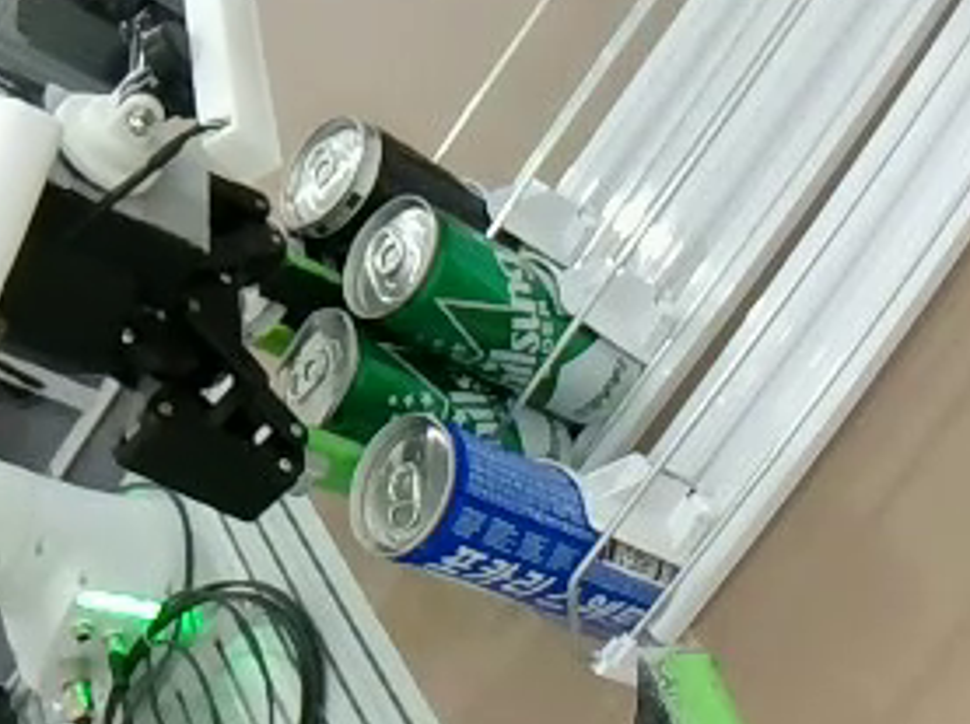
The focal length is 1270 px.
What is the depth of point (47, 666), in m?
1.011
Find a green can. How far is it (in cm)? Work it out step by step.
Location: (467, 302)
Opposite edges: (466, 367), (524, 251)
Apparent size = √((524 - 466)² + (367 - 251)²) = 130 px
Actual size ≈ 5.4 cm
Distance = focal length × actual size / apparent size = 1270 × 5.4 / 130 = 52.8 cm
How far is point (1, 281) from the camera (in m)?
0.359
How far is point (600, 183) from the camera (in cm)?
61.3
